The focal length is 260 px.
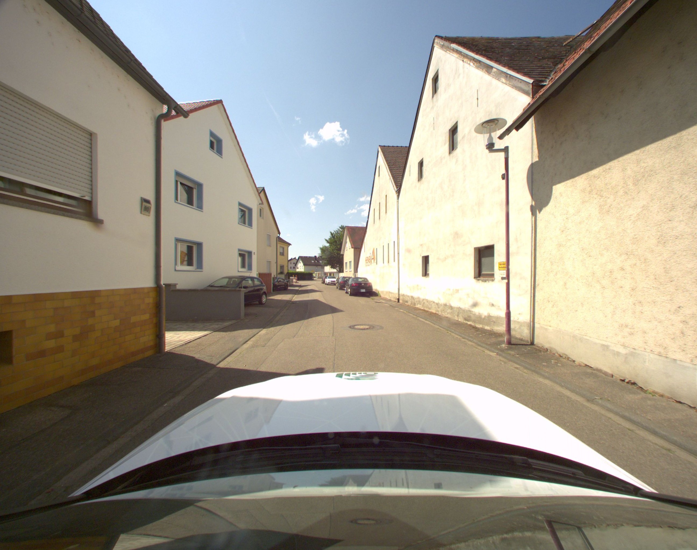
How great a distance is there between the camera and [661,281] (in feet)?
10.9

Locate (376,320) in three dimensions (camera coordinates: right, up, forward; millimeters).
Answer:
(746, -1528, 8563)

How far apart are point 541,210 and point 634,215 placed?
1.90 metres

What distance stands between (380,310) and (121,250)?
8.63 metres

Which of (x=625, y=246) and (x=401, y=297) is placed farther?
(x=401, y=297)

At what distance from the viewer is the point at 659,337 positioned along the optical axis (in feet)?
10.9

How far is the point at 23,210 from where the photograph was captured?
3041mm

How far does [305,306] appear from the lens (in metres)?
13.4

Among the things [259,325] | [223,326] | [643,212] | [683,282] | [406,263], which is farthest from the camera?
[406,263]

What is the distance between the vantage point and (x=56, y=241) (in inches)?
132

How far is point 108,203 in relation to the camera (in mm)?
4087

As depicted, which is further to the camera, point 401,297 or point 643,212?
point 401,297

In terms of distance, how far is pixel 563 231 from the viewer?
490 centimetres

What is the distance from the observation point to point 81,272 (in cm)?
369

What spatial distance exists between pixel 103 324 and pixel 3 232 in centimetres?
164

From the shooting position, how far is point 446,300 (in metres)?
9.42

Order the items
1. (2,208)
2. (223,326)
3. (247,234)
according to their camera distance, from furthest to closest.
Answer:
(247,234) → (223,326) → (2,208)

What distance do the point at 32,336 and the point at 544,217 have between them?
27.2 ft

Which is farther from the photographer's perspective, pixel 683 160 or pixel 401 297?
pixel 401 297

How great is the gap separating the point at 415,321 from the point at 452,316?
1435 mm

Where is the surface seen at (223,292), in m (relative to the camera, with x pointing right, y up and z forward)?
(-4.51, -0.66, 9.08)

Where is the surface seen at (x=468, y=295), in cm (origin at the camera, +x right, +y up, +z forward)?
(357, -68, 810)

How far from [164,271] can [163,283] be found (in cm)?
23
